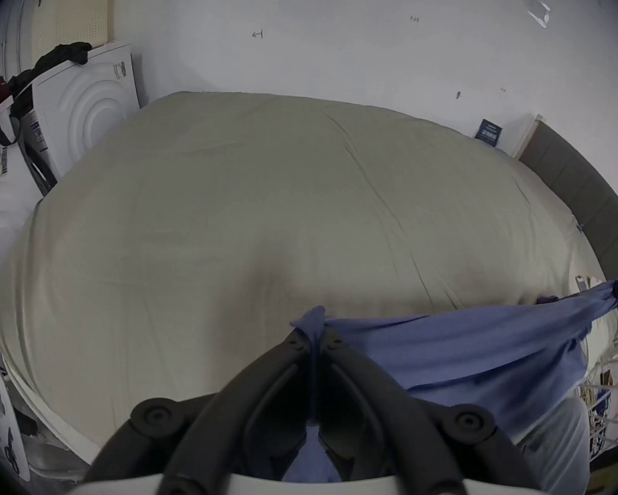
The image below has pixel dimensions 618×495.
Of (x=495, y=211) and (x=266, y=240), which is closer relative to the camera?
(x=266, y=240)

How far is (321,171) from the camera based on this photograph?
1.345 ft

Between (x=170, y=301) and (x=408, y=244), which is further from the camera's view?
(x=408, y=244)

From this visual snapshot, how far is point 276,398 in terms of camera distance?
0.215 ft

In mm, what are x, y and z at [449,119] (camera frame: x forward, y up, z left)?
(856, 655, -726)

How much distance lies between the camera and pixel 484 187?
48.6cm

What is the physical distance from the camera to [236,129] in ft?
1.62

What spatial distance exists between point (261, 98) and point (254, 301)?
766 mm

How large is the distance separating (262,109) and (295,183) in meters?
0.41

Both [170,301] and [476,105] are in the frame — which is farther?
[476,105]

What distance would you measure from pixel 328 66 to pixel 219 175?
2.539ft

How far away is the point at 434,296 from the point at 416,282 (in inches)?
1.32

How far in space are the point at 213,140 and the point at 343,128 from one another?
35.5 centimetres

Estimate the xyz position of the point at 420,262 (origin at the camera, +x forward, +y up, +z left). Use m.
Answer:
(0.301, -0.024, -0.165)

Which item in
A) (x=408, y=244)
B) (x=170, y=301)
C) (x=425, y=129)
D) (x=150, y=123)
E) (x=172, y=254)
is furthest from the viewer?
(x=425, y=129)

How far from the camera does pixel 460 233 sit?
0.35m

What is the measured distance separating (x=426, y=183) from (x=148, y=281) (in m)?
0.55

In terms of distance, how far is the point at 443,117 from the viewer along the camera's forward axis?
85.1 cm

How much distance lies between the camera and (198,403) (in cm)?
5.7

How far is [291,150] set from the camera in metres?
0.45

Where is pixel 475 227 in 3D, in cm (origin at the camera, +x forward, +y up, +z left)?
(37.0, 3.7, -34.4)

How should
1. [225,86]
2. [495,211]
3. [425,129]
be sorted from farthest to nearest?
[225,86], [425,129], [495,211]

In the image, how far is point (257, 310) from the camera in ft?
0.78
